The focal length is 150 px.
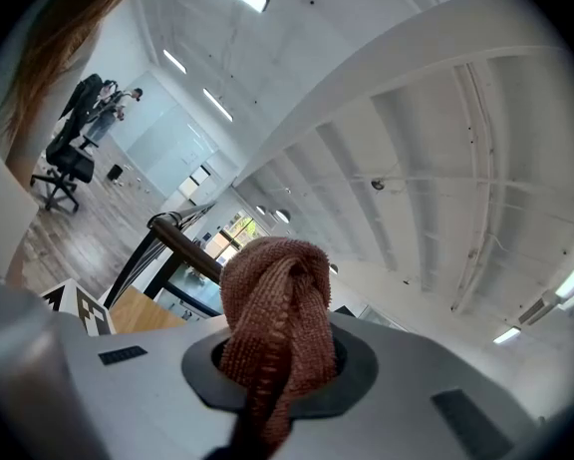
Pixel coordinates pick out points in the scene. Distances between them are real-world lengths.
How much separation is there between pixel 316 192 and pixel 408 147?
314.1 cm

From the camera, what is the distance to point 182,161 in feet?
13.038

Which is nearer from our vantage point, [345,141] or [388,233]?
[345,141]

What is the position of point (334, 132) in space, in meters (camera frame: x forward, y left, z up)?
(2.657, -0.956, 1.967)

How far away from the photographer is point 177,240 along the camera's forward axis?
554 millimetres

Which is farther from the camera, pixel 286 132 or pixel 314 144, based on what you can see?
pixel 314 144

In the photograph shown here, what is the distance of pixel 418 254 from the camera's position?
321.6 centimetres

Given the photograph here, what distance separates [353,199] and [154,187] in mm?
5838

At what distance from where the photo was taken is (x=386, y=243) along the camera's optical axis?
13.466ft

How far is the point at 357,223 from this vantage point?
450.9cm

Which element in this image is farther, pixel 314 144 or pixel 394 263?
pixel 394 263

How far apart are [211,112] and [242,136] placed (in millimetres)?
1230

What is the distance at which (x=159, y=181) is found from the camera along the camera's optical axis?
12.123ft

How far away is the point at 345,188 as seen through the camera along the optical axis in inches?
146.24

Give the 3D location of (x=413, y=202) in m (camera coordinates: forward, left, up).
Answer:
(2.386, -2.423, 0.541)

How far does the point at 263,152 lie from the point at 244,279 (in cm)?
263.9

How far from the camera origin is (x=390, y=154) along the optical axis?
82.60 inches
